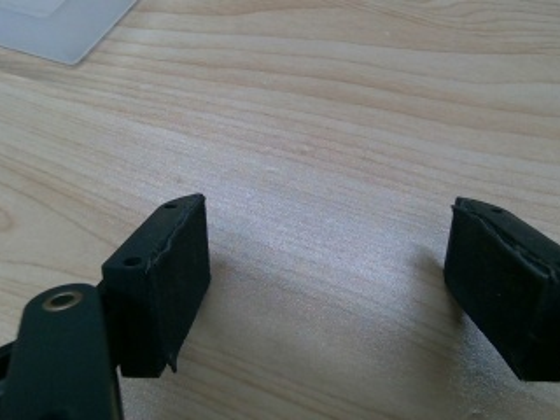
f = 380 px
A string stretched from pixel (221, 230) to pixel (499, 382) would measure 8.3 centimeters.
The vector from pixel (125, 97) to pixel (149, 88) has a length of 0.9 centimeters.
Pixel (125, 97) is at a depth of 13.9 centimeters.
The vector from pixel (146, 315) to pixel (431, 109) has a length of 11.7 centimeters.
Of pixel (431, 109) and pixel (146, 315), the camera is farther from pixel (431, 109).
